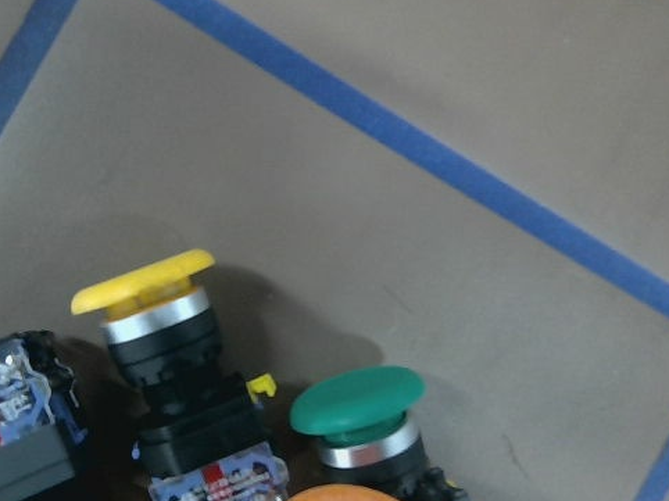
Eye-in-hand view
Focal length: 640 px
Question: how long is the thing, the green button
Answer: About 37mm.

